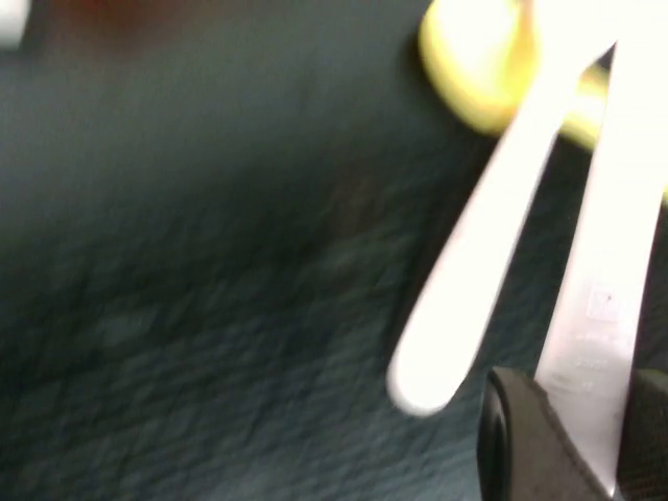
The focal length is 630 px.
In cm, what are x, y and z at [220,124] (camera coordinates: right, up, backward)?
(-3.7, 4.5, -21.3)

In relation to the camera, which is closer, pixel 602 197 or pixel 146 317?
pixel 602 197

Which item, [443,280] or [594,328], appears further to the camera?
[443,280]

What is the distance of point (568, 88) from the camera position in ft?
0.762

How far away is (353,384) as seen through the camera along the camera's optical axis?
0.708 feet

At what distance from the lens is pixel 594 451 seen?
0.109 m

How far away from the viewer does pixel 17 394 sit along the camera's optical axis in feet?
0.625

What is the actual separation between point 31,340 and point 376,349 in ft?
0.360

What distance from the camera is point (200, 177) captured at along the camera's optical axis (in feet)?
0.690

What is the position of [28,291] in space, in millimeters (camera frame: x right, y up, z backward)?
(-92, -10, -194)

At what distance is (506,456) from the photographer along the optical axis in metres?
0.083

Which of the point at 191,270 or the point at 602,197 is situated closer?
the point at 602,197

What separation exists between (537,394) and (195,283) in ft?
0.433

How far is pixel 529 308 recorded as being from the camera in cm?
23.5

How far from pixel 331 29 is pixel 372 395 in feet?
0.425

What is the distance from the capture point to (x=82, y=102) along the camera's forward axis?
20.3 cm

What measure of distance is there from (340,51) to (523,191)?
82mm

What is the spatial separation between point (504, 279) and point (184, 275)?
115mm

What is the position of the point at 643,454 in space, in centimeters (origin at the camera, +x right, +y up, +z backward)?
(5.1, -3.2, -10.3)

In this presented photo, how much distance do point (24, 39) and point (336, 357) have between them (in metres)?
0.144

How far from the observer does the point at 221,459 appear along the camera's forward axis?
0.665 feet
